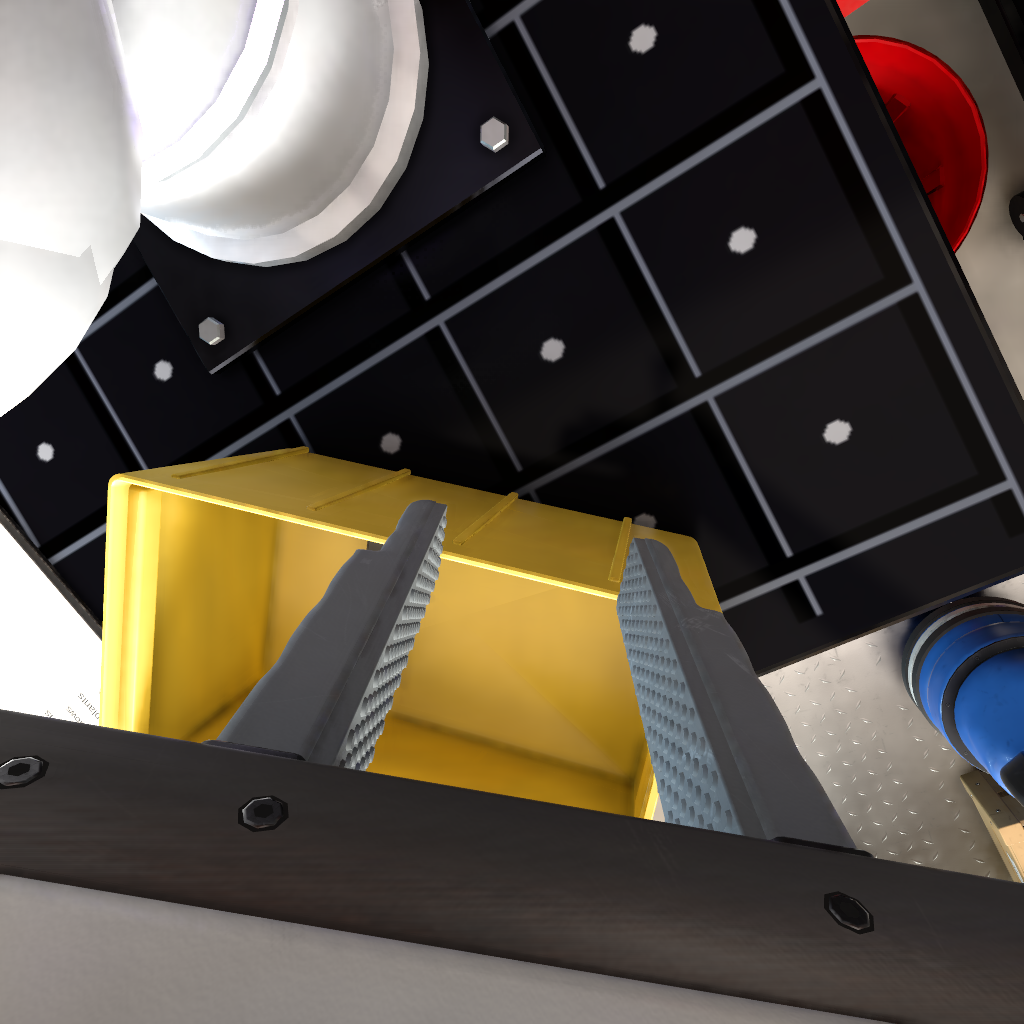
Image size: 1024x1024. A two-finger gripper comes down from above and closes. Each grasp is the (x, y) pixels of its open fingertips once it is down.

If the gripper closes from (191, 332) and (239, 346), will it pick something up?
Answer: Yes

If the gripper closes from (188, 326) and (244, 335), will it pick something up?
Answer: Yes

